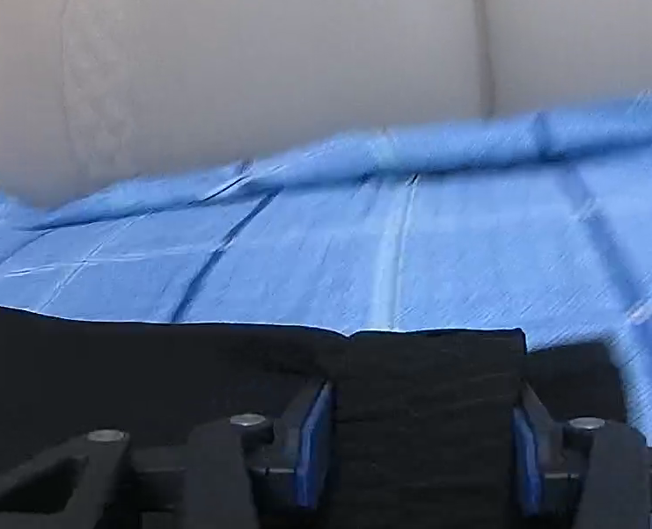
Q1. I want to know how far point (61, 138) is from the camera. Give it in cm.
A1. 56.3 centimetres.

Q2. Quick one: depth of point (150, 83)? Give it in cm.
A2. 52.5 centimetres.

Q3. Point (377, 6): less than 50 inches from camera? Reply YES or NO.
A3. YES.

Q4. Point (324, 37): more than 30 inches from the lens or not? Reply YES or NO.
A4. NO.

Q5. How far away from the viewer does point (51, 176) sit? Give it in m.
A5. 0.578 metres.

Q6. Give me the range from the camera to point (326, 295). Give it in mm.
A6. 298 millimetres.

